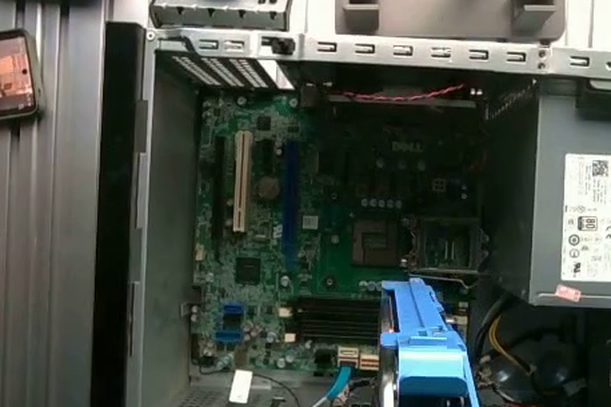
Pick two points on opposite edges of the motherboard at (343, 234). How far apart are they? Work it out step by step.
Actual span ≈ 24.8 cm
Edges: (196, 228), (484, 240)
Span in pixels = √((484 - 196)² + (240 - 228)²) = 288 px
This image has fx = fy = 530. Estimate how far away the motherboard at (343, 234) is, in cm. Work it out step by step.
Distance from the camera = focal length × actual span / span in pixels = 530 × 24.8 / 288 = 45.6 cm
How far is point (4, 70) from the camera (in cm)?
46.1
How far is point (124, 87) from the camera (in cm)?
30.2
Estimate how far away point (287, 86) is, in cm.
44.9
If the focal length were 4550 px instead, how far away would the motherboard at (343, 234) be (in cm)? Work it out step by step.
Distance from the camera = focal length × actual span / span in pixels = 4550 × 24.8 / 288 = 391.8 cm
